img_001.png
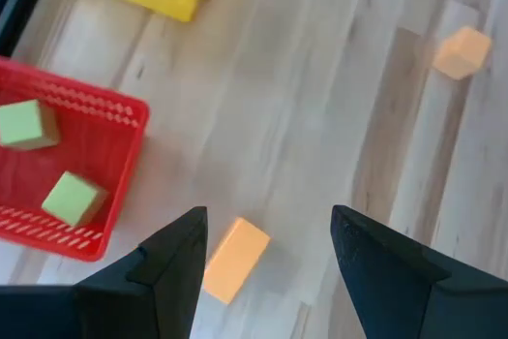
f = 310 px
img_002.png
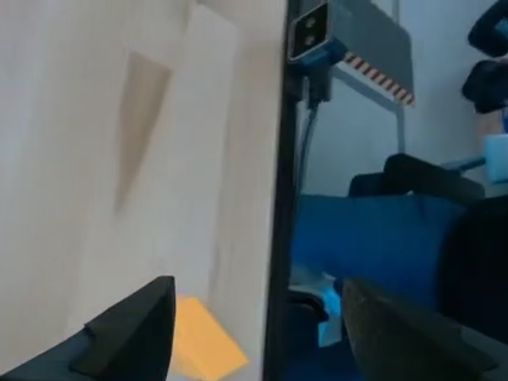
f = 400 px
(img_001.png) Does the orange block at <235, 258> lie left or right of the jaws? Left
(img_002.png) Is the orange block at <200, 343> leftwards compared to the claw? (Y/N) Y
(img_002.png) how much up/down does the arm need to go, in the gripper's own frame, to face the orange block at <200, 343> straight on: Down by 9.5 centimetres
